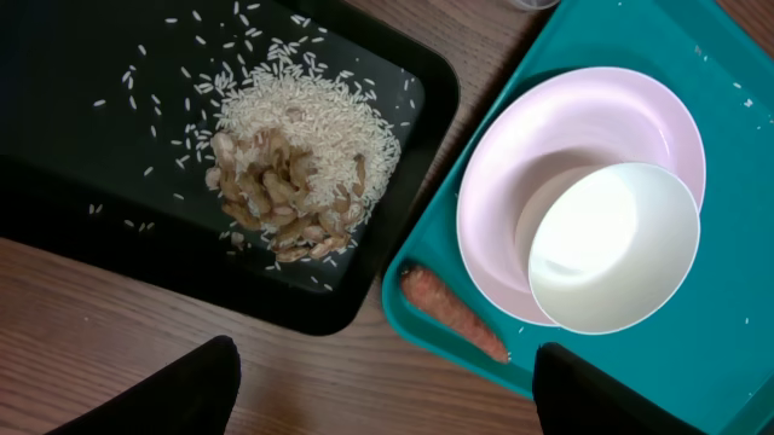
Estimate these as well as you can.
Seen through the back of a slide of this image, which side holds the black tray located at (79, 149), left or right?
right

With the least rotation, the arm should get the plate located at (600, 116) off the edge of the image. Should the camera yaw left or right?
left

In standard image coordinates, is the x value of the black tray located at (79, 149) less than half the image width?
yes

